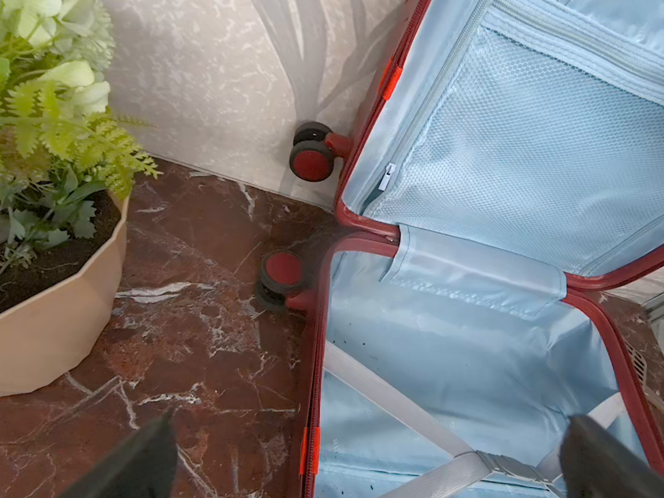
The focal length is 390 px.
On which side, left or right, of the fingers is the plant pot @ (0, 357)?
Left, as far as I can tell.
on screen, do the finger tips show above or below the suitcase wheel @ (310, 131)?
In the picture, the finger tips are below the suitcase wheel @ (310, 131).
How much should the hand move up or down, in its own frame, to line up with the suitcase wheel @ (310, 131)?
Shift 1.8 in down.
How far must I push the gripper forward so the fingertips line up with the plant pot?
4.8 in or so.
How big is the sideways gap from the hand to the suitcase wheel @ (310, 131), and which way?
From here, 2.9 in to the left.
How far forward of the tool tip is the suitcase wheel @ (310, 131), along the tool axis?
17.0 in ahead.
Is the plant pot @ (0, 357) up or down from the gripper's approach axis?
You'd move down.
